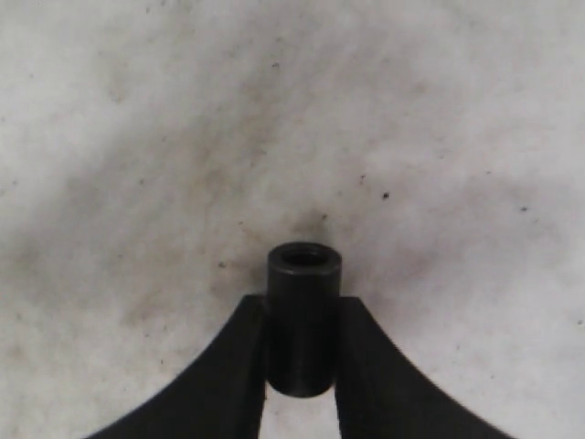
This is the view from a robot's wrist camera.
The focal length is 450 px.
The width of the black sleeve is 1.5 centimetres.
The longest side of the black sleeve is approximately 3.6 centimetres.
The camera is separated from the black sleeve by 9.9 centimetres.
